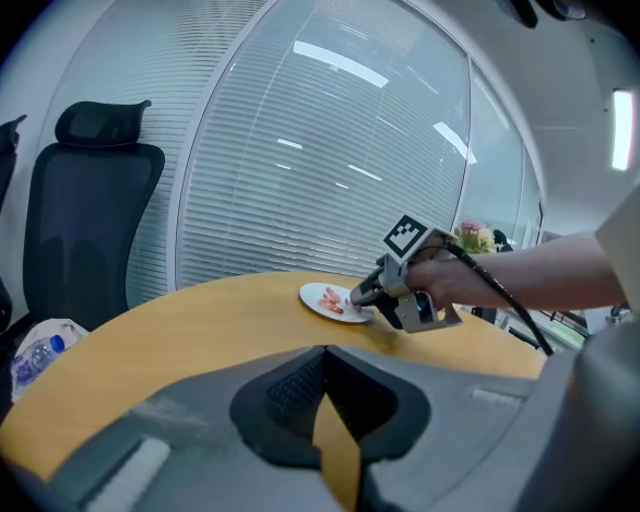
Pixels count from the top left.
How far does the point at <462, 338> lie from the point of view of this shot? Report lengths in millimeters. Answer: 284 millimeters.
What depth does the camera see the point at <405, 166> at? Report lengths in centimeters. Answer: 55.1 centimeters.
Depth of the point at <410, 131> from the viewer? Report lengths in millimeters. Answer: 512 millimeters.
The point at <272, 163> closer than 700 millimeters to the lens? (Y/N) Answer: Y.
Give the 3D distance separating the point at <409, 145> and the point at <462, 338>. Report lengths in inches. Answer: 26.3 inches.
